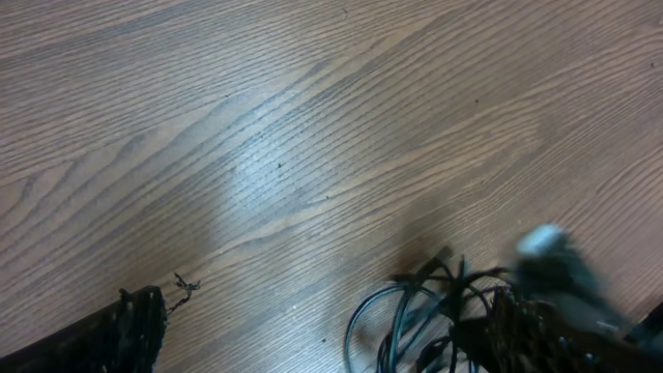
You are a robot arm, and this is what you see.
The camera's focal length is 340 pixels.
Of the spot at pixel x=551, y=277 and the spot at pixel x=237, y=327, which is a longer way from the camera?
Between the spot at pixel x=237, y=327 and the spot at pixel x=551, y=277, the one that lies farther from the camera is the spot at pixel x=237, y=327.
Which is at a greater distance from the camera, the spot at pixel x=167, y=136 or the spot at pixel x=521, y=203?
Comparing the spot at pixel x=521, y=203 and the spot at pixel x=167, y=136, the more distant object is the spot at pixel x=521, y=203.
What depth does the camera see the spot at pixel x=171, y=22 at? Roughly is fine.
The spot at pixel x=171, y=22 has a depth from the camera of 0.30 meters.
